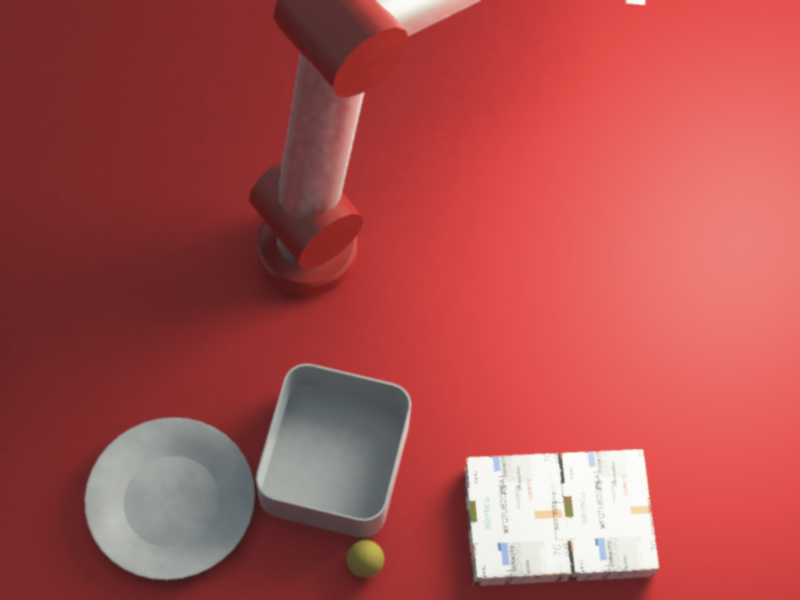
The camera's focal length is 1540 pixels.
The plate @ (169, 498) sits 6.0 feet from the camera.
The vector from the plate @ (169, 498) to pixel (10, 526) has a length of 0.6 feet.
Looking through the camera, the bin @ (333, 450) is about 6.1 feet away.
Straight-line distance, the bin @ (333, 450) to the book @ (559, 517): 0.9 feet.
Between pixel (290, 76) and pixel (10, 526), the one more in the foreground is pixel (10, 526).
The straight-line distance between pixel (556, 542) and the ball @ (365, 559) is 0.7 feet.
